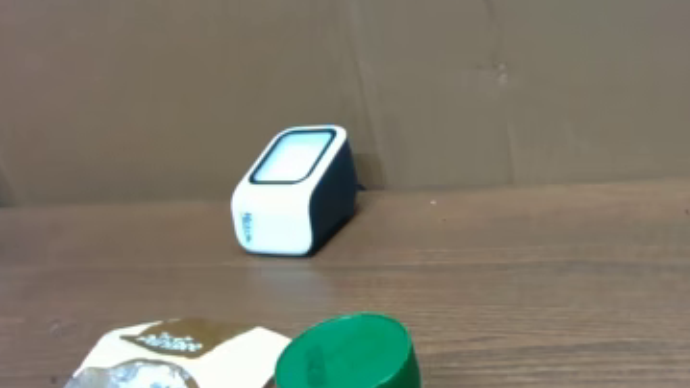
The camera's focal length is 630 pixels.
How far does the camera sit from pixel (604, 252)? A rough figure will do.

469 mm

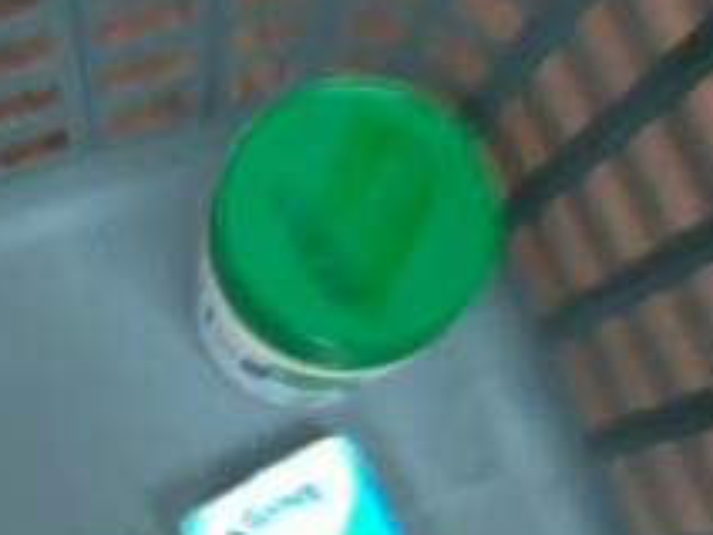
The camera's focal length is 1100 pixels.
How far does the camera sit from pixel (176, 95)? A rough figure will do.

306 mm

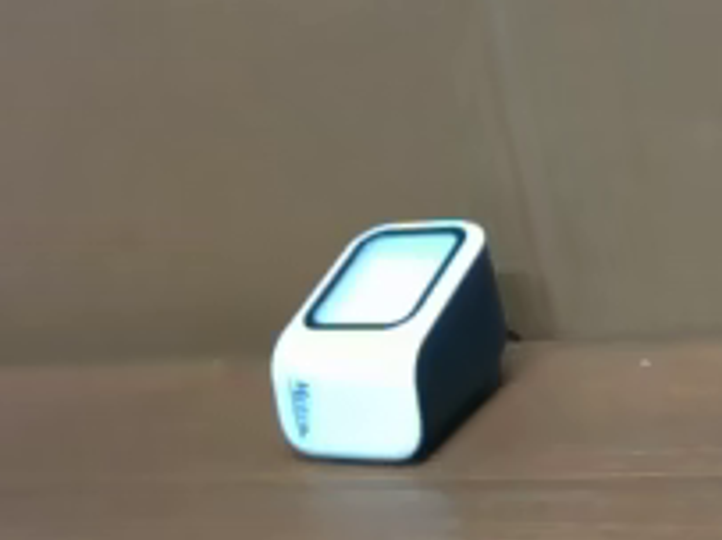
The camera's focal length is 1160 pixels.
How far does the camera sit from pixel (410, 246)? A rough figure will do.

642 mm

